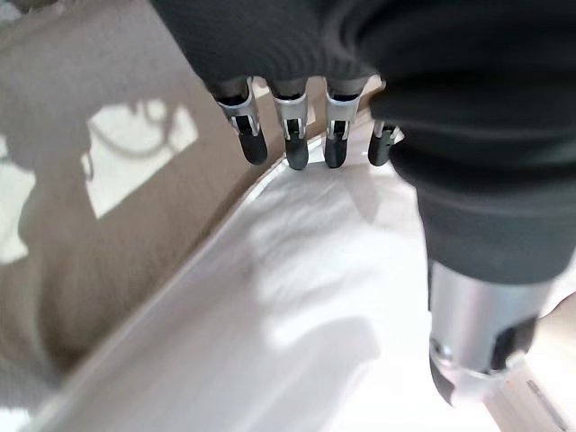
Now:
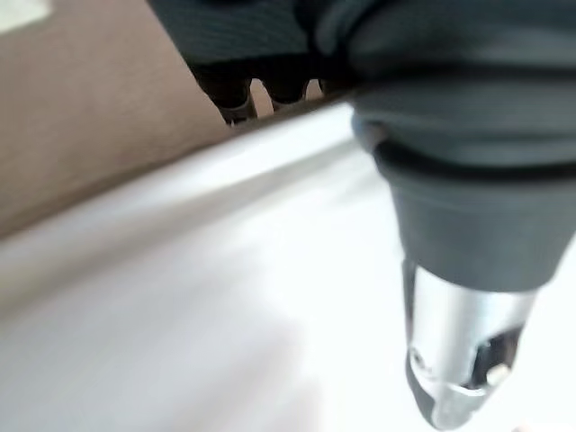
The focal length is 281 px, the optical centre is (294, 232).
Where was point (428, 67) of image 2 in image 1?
on the gripper
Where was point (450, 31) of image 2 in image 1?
on the gripper
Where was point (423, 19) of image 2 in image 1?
on the gripper
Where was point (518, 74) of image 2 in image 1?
on the gripper
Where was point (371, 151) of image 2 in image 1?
on the gripper
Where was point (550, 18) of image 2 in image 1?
on the gripper
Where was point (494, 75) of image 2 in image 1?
on the gripper
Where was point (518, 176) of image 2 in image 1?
on the gripper
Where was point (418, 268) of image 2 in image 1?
on the gripper
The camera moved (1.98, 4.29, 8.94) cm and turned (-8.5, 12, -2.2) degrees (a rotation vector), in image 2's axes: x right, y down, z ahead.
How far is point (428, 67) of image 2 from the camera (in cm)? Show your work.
Match in image 1: it moves with the camera, so can't triangulate
Estimated depth ~ 5.2 cm
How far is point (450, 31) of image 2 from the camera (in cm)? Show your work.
Match in image 1: it moves with the camera, so can't triangulate
Estimated depth ~ 4.7 cm
